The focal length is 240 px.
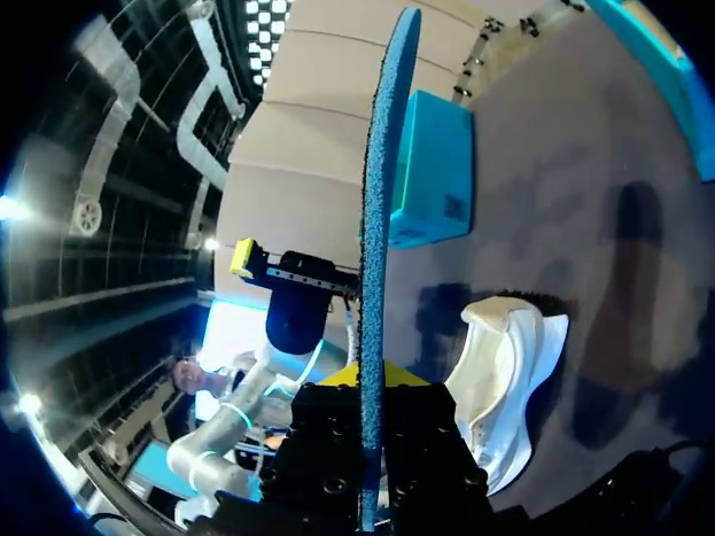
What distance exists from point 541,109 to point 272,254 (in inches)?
74.59

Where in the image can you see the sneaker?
(507, 370)

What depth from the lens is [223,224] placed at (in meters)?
1.756

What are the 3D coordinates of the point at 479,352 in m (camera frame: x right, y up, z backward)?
(0.141, -0.100, -0.244)

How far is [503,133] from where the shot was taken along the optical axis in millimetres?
326

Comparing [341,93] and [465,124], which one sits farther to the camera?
[341,93]

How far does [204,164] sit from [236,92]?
2152 millimetres

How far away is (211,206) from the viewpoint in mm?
5563

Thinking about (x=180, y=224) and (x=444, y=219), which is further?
(x=180, y=224)

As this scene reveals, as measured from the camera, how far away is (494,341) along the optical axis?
0.242 m

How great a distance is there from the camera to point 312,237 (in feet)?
6.172

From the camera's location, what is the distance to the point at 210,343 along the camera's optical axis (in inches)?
63.04

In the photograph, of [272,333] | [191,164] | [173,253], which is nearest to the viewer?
[272,333]

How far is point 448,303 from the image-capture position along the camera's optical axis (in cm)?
44.8

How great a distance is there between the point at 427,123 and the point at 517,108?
0.592ft

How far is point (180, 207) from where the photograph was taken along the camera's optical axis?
4.626m

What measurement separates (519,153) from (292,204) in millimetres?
1713

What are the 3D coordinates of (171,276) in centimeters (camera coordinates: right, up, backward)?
(-467.7, -17.5, -474.5)
